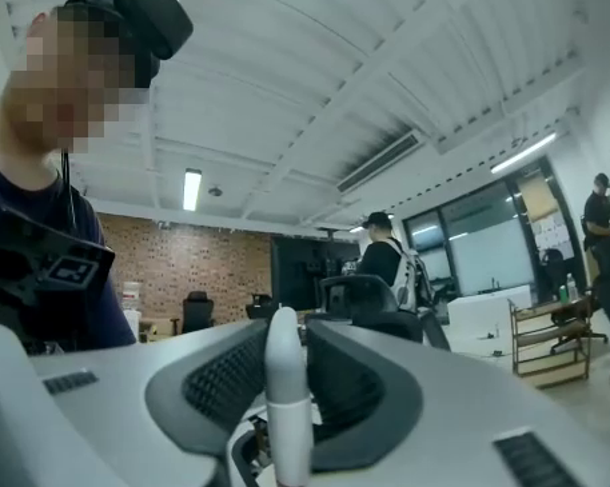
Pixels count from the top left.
> How far off is pixel <300, 156> from whoever took this picture?
2.27 m
> Between pixel <266, 175> and pixel <252, 164>, how far is it?
0.38 m
> Estimate the camera's range to pixel <459, 128>.
2.18 m
> How far back from the lens is pixel <411, 138>?
1.99 m
> Verify: pixel <230, 244> has smaller depth from the camera than pixel <243, 187>. Write 1 for yes and 0 for no.
0
